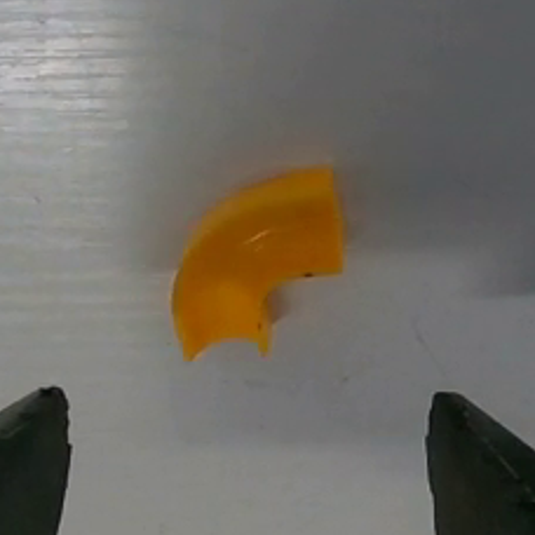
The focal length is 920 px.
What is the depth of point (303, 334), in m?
0.176
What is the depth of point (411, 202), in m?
0.158
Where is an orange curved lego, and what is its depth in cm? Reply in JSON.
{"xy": [275, 233], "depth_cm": 15.7}
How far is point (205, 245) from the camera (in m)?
0.159
